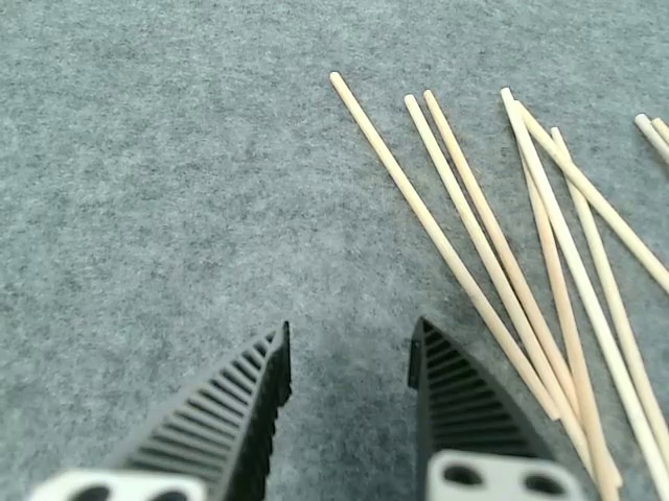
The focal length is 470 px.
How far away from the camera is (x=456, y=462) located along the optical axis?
2.79 inches

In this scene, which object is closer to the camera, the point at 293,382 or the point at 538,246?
the point at 293,382

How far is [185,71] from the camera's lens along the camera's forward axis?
9.96 inches

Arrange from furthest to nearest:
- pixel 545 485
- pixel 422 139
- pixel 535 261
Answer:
pixel 422 139 → pixel 535 261 → pixel 545 485

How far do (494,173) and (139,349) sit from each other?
0.180 metres

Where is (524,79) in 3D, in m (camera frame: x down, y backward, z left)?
(-0.097, -0.270, -0.108)

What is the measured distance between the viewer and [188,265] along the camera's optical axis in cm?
19.7

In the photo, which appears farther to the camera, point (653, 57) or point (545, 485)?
point (653, 57)

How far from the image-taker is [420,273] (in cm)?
20.4

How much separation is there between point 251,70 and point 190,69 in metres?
0.032

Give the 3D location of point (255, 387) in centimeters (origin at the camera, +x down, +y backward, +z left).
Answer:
(2.9, -10.1, 1.7)

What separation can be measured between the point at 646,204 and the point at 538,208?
0.057 metres

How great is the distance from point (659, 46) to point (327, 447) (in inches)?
12.30

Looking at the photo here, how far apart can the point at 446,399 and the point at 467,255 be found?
0.420 ft

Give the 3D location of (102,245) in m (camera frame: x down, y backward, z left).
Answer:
(-0.002, -0.200, 0.097)

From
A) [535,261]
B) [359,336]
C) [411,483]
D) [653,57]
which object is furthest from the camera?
[653,57]

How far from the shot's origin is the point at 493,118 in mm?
253

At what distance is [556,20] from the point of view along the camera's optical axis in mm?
299

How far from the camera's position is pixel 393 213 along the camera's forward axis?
218 millimetres

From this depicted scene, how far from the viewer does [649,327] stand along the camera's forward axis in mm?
201

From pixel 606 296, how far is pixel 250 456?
17.8cm

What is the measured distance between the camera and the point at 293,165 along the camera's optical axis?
0.227m

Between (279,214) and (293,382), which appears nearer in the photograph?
(293,382)
